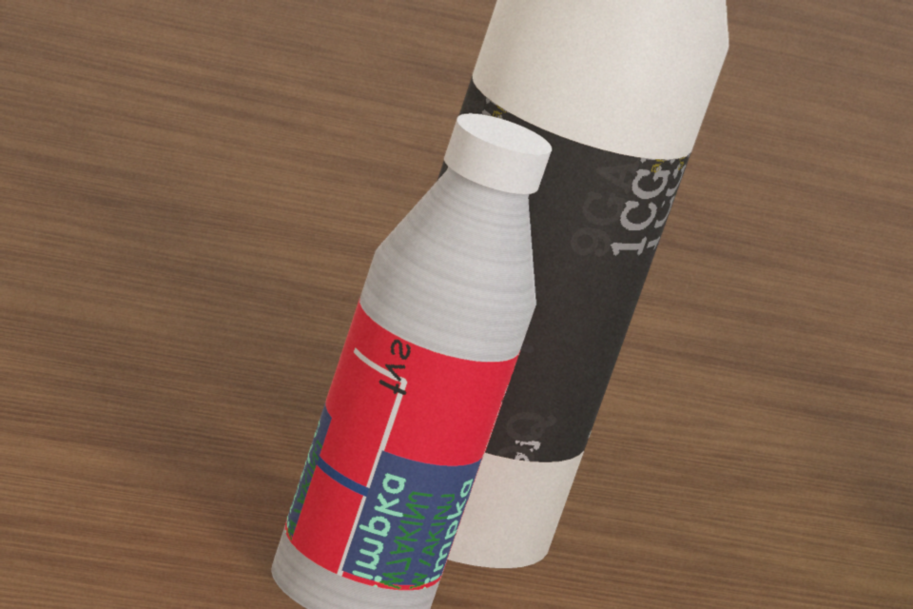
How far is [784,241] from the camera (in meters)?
1.60

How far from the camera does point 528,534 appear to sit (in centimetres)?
113.3

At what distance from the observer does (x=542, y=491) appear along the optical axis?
1127mm

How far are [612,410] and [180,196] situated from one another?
20.6 cm

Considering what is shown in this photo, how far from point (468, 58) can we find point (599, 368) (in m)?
0.62

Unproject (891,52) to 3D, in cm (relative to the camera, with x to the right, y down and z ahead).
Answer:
(26.1, -15.1, 203.9)

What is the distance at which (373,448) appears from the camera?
1035 mm

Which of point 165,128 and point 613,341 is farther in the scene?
point 165,128

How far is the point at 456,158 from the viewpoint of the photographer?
3.348ft

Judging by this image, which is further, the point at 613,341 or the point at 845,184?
the point at 845,184

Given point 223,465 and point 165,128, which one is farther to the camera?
point 165,128

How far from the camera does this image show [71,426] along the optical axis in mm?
1129

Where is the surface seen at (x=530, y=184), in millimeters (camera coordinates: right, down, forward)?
(22, -36, 1022)

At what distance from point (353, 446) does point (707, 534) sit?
8.71 inches

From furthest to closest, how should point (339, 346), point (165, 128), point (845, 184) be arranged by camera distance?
point (845, 184) → point (165, 128) → point (339, 346)

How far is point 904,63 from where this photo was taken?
6.641ft

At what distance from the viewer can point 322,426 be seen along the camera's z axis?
3.448 ft

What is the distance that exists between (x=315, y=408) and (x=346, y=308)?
0.371 feet

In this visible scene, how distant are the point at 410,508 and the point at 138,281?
0.876 feet

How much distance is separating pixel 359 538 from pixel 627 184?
0.14 metres

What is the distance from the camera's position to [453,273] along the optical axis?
1.02 m

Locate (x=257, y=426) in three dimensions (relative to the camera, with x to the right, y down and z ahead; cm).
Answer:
(-6.9, 4.2, 118.0)

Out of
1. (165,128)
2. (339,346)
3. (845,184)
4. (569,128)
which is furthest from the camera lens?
(845,184)
